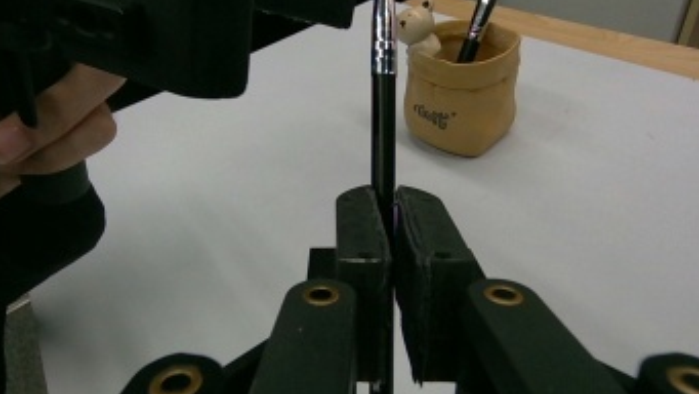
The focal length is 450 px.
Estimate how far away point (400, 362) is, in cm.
22.5
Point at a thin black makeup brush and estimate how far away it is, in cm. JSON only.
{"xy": [382, 105], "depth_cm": 9.1}
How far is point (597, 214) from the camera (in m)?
0.27
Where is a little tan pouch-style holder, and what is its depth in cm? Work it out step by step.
Position in the image: (464, 91)
Opposite edges: (407, 83), (516, 92)
Apparent size = sqrt((516 - 407)^2 + (92 - 83)^2) = 109 px
Actual size ≈ 7.7 cm
Distance = focal length * actual size / apparent size = 450 * 7.7 / 109 = 31.8 cm
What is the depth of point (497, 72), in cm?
29.2
